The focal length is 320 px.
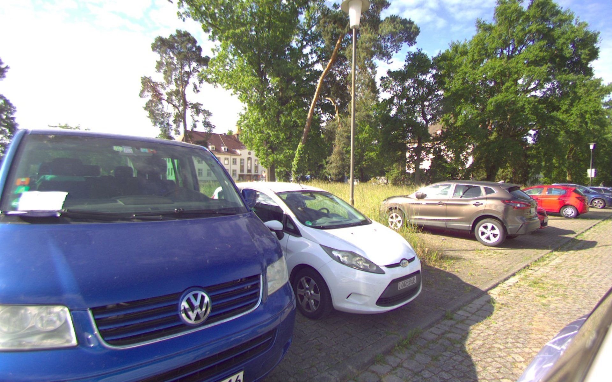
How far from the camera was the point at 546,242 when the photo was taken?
8291 millimetres

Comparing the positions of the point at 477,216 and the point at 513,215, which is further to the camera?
the point at 477,216

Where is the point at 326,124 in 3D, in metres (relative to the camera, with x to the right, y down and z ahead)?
(2.43, -6.09, 31.77)

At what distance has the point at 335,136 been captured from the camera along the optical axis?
32804 mm

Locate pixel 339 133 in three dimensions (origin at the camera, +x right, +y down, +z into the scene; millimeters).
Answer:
(3627, -4968, 30114)

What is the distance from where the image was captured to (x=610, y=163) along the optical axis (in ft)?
237

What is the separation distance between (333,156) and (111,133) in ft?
93.7

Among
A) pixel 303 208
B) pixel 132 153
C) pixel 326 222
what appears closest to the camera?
pixel 132 153

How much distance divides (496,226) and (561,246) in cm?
184

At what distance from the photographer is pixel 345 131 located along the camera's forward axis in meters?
30.2

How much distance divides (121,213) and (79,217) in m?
0.23

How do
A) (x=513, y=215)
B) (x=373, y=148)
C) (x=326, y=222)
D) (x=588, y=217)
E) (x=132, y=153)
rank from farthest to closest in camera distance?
(x=373, y=148), (x=588, y=217), (x=513, y=215), (x=326, y=222), (x=132, y=153)

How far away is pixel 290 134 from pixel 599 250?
3132 centimetres

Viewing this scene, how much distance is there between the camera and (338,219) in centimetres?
443

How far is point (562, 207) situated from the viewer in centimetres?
1499

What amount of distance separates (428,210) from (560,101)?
46994 mm

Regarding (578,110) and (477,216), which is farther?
(578,110)

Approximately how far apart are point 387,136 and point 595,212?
23.8m

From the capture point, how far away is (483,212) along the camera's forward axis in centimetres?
802

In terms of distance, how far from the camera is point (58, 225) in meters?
1.76

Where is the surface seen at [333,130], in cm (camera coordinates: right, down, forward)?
(327, -563, 3247)

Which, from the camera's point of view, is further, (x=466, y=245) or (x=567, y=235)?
(x=567, y=235)

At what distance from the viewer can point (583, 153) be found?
6287 centimetres
